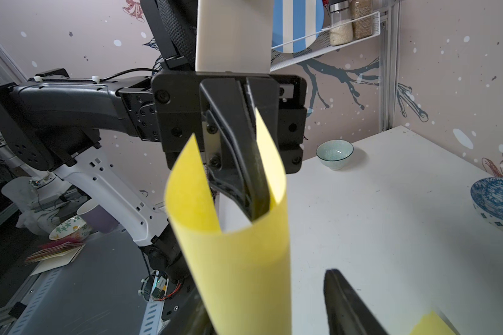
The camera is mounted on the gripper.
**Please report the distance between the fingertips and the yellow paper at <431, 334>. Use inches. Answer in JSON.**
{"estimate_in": 14}

